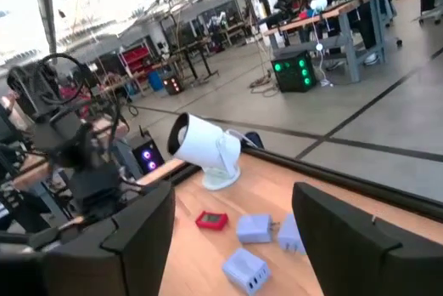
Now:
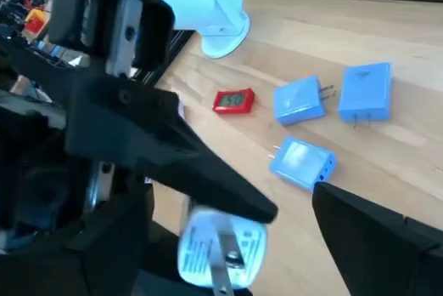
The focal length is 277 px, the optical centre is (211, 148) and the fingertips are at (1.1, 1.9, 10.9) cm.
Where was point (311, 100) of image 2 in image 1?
[262, 228]
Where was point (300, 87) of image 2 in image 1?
[257, 218]
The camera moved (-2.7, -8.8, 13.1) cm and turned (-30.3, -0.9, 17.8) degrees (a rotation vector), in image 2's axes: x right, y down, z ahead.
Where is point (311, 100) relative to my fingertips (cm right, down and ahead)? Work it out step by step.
Same point in image 1: (262, 228)
Lens distortion: small
With the camera's turn undone = (262, 228) rotated by (30.3, 0.9, -17.8) degrees = (266, 60)
Disparity in x = 266 − 311 = -45 px
Pixels from centre = 266 − 211 = 55 px
Depth = (focal length × move right − pixels from centre × move ahead) ÷ disparity = (277 × (-2.7) − 55 × 13.1) ÷ (-45) = (-747.9 − 720.5) ÷ (-45) = -1468.4 ÷ (-45) = 32.6 cm
Right of the camera ≈ 12.0 cm
Down from the camera ≈ -5.6 cm
Offset = (right, down, depth) − fingertips = (12.0, -5.6, 32.6) − (1.1, 1.9, 10.9) = (10.9, -7.5, 21.7) cm
Between the fingers? no
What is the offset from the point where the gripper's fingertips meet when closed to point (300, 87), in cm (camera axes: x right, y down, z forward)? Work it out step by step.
Same point in image 1: (257, 218)
Lens distortion: small
With the camera's turn undone = (257, 218) rotated by (30.3, 0.9, -17.8) degrees = (259, 51)
Disparity in x = 259 − 300 = -41 px
Pixels from centre = 259 − 211 = 48 px
Depth = (focal length × move right − pixels from centre × move ahead) ÷ disparity = (277 × (-2.7) − 48 × 13.1) ÷ (-41) = (-747.9 − 628.8) ÷ (-41) = -1376.7 ÷ (-41) = 33.6 cm
Right of the camera ≈ 11.0 cm
Down from the camera ≈ -7.4 cm
Offset = (right, down, depth) − fingertips = (11.0, -7.4, 33.6) − (1.1, 1.9, 10.9) = (9.9, -9.3, 22.7) cm
Between the fingers? no
